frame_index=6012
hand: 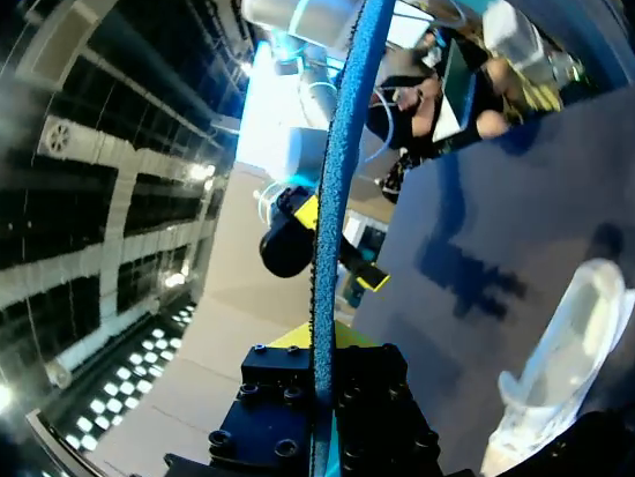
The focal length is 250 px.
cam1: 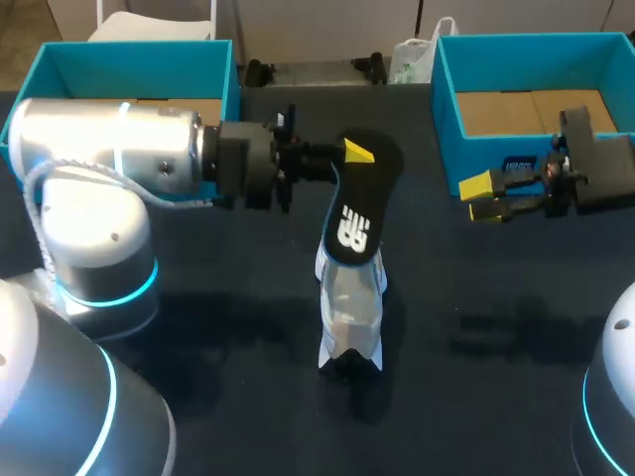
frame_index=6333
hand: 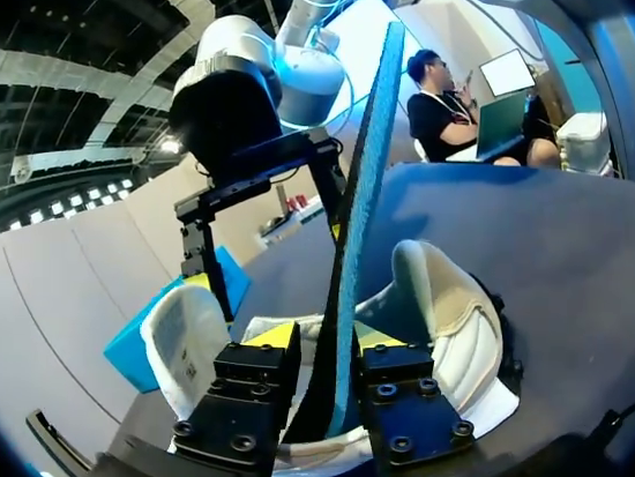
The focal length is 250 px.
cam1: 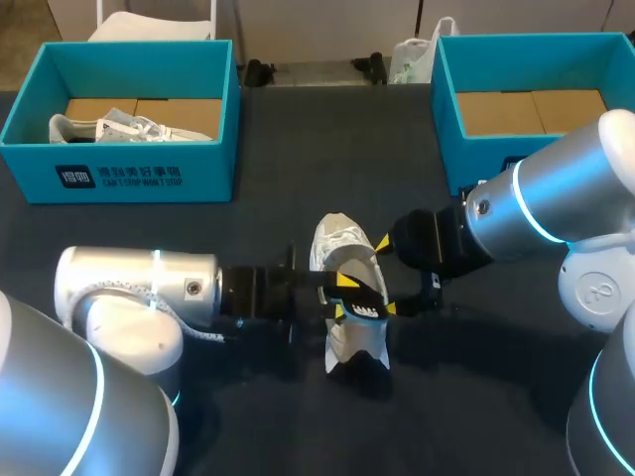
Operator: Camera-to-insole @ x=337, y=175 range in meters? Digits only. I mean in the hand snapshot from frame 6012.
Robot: 0.06
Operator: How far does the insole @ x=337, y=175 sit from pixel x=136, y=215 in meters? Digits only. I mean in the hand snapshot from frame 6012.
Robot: 5.75
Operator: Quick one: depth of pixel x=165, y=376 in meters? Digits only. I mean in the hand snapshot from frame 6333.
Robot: 0.08
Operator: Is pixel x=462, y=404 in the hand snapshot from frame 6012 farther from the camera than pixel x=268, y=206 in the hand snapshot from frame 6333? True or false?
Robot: false
